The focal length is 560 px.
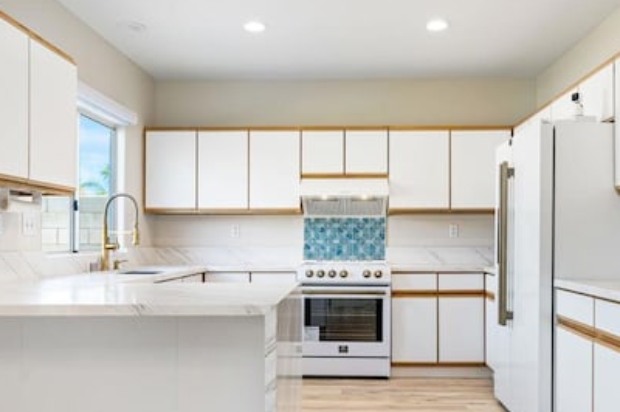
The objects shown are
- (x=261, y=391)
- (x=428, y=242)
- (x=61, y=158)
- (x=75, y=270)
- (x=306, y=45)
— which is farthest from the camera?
(x=428, y=242)

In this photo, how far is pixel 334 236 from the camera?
203 inches

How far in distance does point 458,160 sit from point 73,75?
3021mm

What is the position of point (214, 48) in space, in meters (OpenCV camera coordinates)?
(-0.72, -1.19, 4.40)

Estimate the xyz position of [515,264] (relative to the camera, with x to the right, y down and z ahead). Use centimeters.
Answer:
(122, 35, 325)

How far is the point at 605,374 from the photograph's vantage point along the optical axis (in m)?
2.29

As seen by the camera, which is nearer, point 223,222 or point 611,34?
point 611,34

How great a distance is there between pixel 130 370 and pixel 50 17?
244 cm

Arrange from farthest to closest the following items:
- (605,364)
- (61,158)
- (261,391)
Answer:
(61,158) > (605,364) > (261,391)

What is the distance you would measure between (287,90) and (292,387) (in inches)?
138

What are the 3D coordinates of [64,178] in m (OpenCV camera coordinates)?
(-1.25, -0.13, 2.95)

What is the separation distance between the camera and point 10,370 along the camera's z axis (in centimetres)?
203

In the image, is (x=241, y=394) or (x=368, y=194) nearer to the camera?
(x=241, y=394)

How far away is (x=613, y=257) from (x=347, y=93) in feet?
9.71

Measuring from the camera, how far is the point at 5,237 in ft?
9.65

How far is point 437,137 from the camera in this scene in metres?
4.77

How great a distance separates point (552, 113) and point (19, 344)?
131 inches

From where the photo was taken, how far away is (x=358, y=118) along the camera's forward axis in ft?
16.9

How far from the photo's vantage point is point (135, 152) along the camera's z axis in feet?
15.8

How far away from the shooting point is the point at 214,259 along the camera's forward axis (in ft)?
17.1

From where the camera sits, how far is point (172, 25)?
13.0 ft

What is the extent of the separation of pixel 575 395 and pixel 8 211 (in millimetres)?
2986

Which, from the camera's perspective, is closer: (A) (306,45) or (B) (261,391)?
(B) (261,391)
